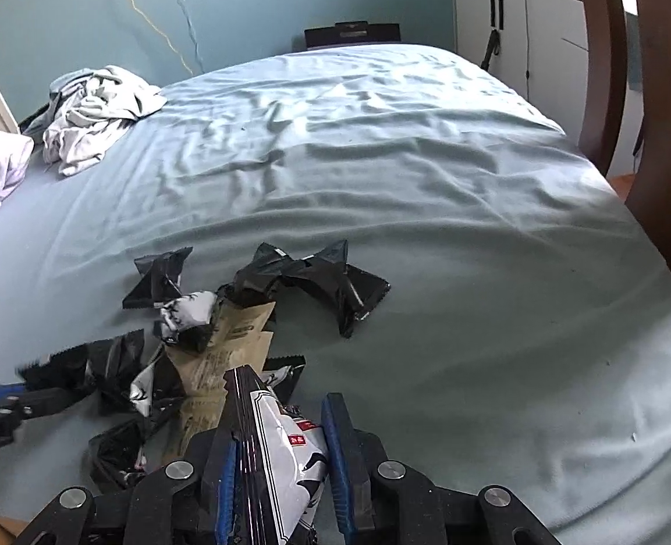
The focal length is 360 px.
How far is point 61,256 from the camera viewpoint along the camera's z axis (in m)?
0.344

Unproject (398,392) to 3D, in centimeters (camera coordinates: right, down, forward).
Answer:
(4.1, 7.4, 21.5)

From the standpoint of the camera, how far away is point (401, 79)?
1.868ft

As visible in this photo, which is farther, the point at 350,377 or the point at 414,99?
the point at 414,99

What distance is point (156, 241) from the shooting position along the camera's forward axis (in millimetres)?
334

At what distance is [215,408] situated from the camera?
0.615 feet

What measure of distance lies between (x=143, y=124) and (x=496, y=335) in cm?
68.9

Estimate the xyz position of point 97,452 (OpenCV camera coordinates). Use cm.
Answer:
(-14.9, 11.3, 17.0)

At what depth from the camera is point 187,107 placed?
60.9 centimetres

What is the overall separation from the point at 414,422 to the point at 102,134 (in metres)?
0.681

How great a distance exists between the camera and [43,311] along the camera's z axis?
0.287 meters

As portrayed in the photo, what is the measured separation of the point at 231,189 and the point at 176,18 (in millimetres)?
1537

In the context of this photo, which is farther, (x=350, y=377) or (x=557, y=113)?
(x=557, y=113)

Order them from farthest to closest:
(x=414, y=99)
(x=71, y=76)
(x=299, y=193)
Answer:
(x=71, y=76) → (x=414, y=99) → (x=299, y=193)

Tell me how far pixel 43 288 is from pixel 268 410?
379 mm

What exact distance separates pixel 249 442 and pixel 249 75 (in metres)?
0.772

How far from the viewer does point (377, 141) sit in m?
0.410

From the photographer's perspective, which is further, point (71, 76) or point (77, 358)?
point (71, 76)

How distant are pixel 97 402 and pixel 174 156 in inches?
14.27

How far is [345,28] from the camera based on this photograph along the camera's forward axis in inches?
51.00

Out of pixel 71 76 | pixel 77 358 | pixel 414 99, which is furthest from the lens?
pixel 71 76

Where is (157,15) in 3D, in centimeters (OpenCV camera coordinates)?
(-75.9, -124.9, 121.5)

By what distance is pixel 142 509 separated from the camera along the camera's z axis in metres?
0.052
